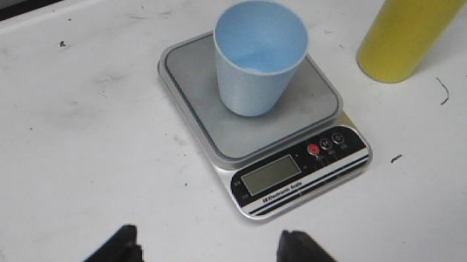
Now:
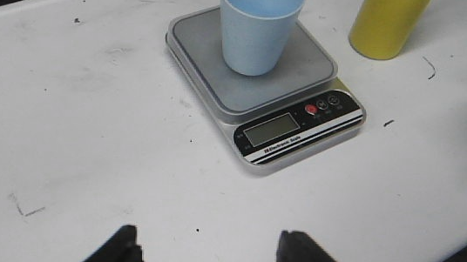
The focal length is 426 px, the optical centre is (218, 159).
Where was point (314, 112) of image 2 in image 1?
[316, 153]
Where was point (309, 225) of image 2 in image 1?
out of view
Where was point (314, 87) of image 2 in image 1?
[318, 126]
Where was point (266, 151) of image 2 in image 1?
[264, 201]
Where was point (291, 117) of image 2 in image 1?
[292, 160]
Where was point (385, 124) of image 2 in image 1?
[392, 160]
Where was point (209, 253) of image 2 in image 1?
out of view
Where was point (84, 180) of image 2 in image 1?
[74, 234]
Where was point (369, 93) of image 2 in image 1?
[377, 123]
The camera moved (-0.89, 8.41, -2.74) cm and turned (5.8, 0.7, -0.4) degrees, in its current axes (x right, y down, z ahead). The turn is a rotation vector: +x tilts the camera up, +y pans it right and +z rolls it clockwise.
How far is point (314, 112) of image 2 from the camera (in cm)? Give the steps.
Match in image 1: (316, 153)
Lens distortion: small
Corrected for the turn = (316, 153) rotated by (-5.8, -0.7, 0.4) degrees = (311, 197)
Disparity in y = 197 − 112 = 85 px
Pixels from centre = 197 − 159 = 38 px
Depth = (focal length × move down − pixels from centre × move ahead) ÷ disparity = (426 × 8.41 − 38 × (-2.74)) ÷ 85 = (3582.66 − (-104.12)) ÷ 85 = 3686.78 ÷ 85 = 43.4 cm
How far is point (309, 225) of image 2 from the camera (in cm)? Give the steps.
Match in image 1: out of view, so can't triangulate
Depth by eye ≈ 38.9 cm
